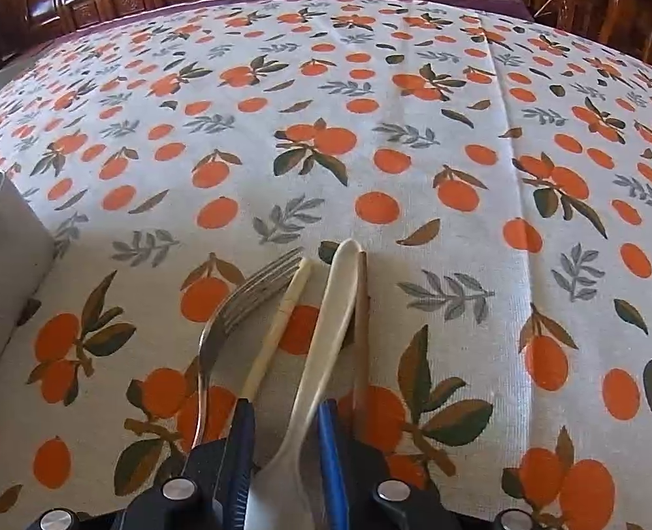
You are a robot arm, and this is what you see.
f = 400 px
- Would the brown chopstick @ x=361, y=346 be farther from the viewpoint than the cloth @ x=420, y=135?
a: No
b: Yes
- a
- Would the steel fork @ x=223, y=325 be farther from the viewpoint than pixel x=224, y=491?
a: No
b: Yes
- b
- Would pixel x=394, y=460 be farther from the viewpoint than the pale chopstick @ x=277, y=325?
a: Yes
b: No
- b
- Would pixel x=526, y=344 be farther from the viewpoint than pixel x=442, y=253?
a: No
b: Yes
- a
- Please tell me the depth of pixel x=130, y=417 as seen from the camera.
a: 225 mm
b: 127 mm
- b
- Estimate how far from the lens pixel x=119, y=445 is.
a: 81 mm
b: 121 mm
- b
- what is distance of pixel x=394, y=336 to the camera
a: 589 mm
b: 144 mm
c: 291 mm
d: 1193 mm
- b
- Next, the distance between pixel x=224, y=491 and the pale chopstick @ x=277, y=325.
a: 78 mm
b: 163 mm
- a
